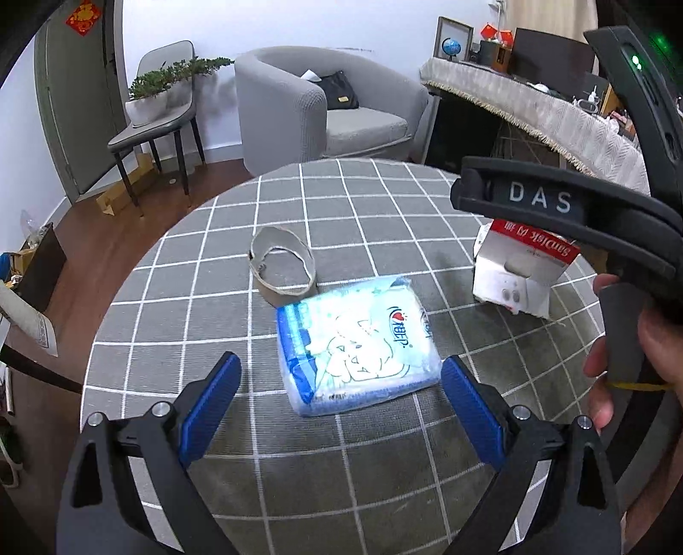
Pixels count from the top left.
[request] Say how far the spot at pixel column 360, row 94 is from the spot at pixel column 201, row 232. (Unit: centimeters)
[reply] approx 119.0 centimeters
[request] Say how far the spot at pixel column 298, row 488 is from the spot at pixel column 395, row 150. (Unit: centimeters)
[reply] approx 115.6 centimeters
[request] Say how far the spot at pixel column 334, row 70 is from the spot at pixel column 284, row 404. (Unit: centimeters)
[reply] approx 136.4 centimeters
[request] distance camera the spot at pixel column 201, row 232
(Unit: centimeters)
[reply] Looks like 18.7 centimeters.
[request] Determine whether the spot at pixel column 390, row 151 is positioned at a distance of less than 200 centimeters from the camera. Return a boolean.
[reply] true
